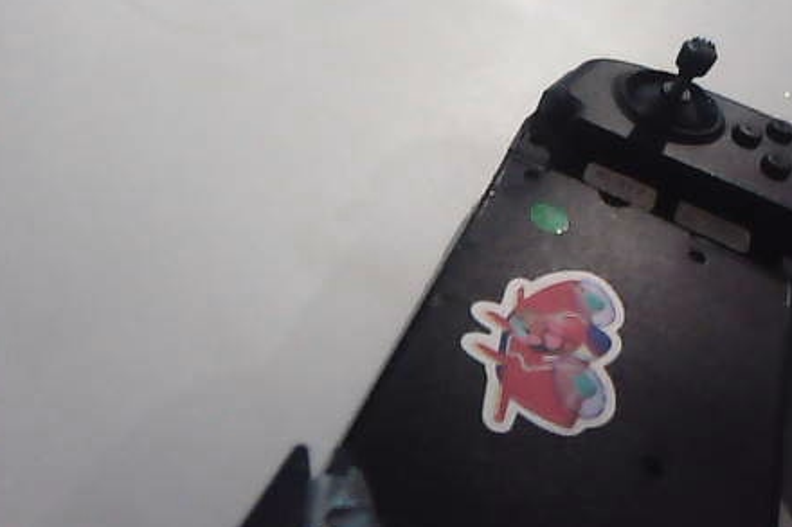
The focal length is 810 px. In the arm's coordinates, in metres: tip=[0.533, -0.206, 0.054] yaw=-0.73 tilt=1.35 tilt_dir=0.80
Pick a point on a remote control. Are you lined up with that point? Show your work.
Remote control: pixel (596, 439)
Spot straight below the gripper: below the picture
Gap right in the picture ≈ 0.062 m
Gap up in the picture ≈ 0.039 m
Picture right, in the arm's axes = (cos(yaw), sin(yaw)) = (cos(-0.73), sin(-0.73)) = (0.745, -0.667)
Picture up, in the arm's axes = (-sin(yaw), cos(yaw)) = (0.667, 0.745)
Move = gap right × picture right + gap up × picture up = 0.062 × (0.745, -0.667) + 0.039 × (0.667, 0.745) = (0.072, -0.012) m
Target = tip + move = (0.533, -0.206) + (0.072, -0.012) = (0.605, -0.218) m
Length of the move = √(0.072² + (-0.012)²) = 0.073 m
Lined up (within 0.02 m)? 0.073 ≥ 0.02, so no
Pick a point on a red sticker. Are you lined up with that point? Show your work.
Red sticker: pixel (546, 351)
Spot straight below the gripper: below the picture
Gap right in the picture ≈ 0.054 m
Gap up in the picture ≈ 0.059 m
Picture right, in the arm's axes = (cos(yaw), sin(yaw)) = (cos(-0.73), sin(-0.73)) = (0.745, -0.667)
Picture up, in the arm's axes = (-sin(yaw), cos(yaw)) = (0.667, 0.745)
Move = gap right × picture right + gap up × picture up = 0.054 × (0.745, -0.667) + 0.059 × (0.667, 0.745) = (0.080, 0.008) m
Target = tip + move = (0.533, -0.206) + (0.080, 0.008) = (0.613, -0.198) m
Length of the move = √(0.080² + 0.008²) = 0.080 m
Lined up (within 0.02 m)? 0.080 ≥ 0.02, so no
